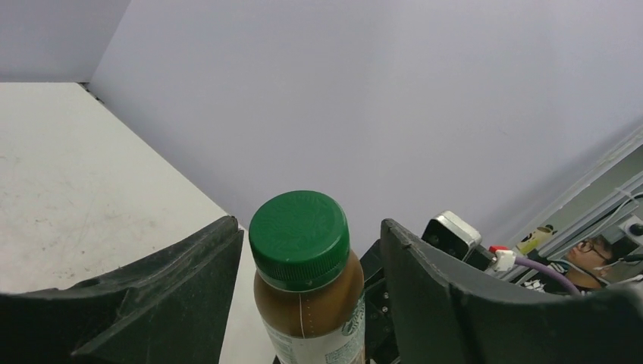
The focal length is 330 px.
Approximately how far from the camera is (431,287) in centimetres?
7.7

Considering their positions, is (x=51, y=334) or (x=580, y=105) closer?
(x=51, y=334)

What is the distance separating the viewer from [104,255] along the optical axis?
1.611ft

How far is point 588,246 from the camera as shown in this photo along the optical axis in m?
0.650

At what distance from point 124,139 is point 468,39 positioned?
75.2 centimetres

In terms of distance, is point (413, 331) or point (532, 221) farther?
point (532, 221)

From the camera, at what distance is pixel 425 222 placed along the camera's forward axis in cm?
77.9

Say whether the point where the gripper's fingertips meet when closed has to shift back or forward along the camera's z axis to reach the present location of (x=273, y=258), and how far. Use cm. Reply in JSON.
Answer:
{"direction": "back", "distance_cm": 2.8}

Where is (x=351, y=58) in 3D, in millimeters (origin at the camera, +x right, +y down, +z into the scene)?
(66, -267, 682)

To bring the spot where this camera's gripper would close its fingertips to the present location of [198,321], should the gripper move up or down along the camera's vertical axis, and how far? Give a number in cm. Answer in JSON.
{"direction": "down", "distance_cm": 2.5}

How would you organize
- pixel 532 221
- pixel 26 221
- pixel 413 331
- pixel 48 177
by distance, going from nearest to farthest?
pixel 413 331 < pixel 26 221 < pixel 48 177 < pixel 532 221

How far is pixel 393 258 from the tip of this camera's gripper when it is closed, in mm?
44

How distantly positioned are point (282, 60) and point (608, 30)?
0.638 meters

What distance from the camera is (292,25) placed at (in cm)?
68.1

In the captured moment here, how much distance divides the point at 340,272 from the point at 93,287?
0.087 metres

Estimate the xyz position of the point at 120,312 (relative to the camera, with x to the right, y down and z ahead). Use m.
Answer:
(-0.038, 0.024, 0.062)

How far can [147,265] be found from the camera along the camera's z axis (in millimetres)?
89

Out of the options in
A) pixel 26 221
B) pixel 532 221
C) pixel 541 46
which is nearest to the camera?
pixel 26 221

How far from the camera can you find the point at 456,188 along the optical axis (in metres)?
0.753

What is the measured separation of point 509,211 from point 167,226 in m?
0.747

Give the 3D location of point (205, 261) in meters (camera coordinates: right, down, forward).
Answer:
(-0.037, 0.024, 0.105)

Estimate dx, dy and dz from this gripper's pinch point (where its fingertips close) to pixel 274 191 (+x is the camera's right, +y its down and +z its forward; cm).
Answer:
(-10.4, -0.4, 65.2)

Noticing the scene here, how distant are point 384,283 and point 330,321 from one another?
0.175m

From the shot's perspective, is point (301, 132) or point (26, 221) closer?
point (26, 221)

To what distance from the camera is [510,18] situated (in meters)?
0.633

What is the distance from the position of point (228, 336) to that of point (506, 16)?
2.553 ft

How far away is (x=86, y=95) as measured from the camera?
0.732 meters
